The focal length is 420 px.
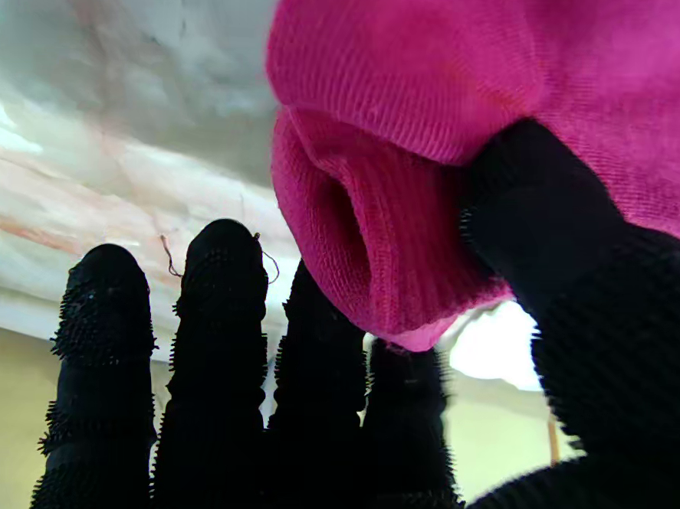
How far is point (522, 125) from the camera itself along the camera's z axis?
72mm

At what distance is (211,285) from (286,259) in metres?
0.099

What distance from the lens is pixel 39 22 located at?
0.277 feet

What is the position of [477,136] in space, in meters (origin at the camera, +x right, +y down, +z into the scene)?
(0.022, -0.019, 0.070)

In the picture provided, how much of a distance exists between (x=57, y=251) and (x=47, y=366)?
280 millimetres

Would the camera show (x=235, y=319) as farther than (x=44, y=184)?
No

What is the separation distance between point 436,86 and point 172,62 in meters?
0.060

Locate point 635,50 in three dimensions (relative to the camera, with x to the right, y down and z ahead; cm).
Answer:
(4.3, -3.0, 6.6)

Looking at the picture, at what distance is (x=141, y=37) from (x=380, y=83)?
0.056m

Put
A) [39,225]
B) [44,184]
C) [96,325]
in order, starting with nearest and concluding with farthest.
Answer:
[96,325] < [44,184] < [39,225]

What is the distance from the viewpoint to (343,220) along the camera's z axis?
80 mm

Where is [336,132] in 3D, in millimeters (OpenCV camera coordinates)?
(-1, -20, 70)

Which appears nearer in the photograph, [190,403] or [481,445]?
[190,403]

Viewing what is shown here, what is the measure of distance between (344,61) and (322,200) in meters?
0.025

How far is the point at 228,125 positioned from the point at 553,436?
59.8 centimetres

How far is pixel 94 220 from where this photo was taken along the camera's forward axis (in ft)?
0.627

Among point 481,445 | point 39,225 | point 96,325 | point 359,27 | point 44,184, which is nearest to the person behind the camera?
point 359,27

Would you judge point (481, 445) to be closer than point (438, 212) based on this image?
No

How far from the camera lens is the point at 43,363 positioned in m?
0.453

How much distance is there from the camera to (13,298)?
0.452 meters

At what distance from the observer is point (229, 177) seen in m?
0.131

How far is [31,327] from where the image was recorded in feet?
1.516

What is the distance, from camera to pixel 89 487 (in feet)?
0.243
